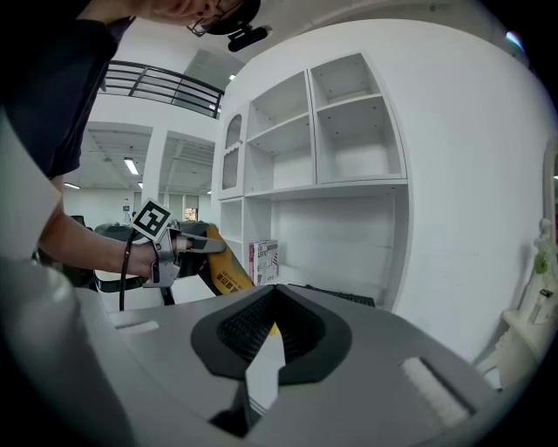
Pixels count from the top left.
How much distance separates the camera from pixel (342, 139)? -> The camera is 580 millimetres from pixel (342, 139).
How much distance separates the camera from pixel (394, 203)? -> The camera is 467 millimetres from pixel (394, 203).
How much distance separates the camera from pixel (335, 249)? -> The camera is 657 millimetres from pixel (335, 249).
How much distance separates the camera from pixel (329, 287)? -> The camera is 672 millimetres from pixel (329, 287).
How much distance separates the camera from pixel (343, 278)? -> The camera is 624 millimetres from pixel (343, 278).
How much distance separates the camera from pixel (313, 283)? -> The camera is 734 millimetres from pixel (313, 283).
